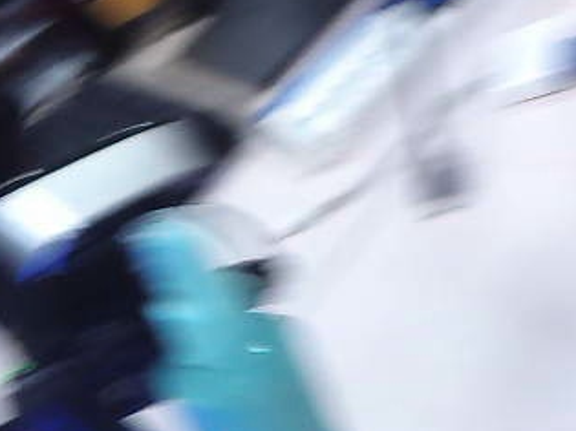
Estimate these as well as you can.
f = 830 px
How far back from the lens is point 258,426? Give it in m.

0.268 m

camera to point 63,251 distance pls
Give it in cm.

27.7 cm

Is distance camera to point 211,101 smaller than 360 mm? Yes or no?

No

